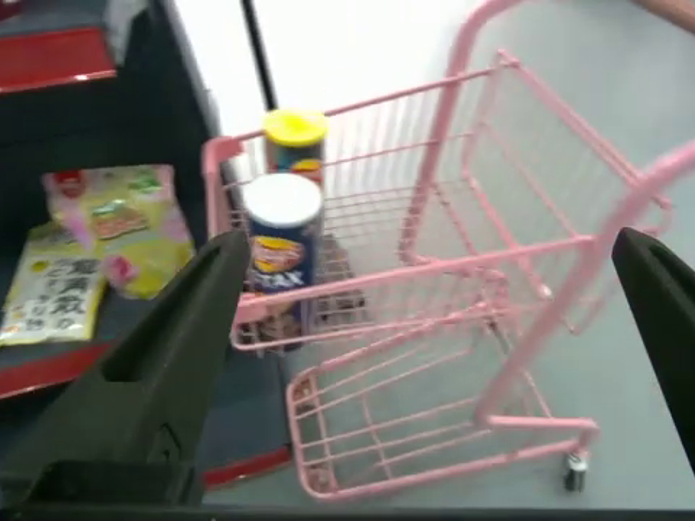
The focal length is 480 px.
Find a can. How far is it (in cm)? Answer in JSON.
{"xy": [296, 128], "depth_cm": 50.4}
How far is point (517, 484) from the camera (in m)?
1.065
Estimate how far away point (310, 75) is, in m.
2.094
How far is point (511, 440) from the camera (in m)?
1.082
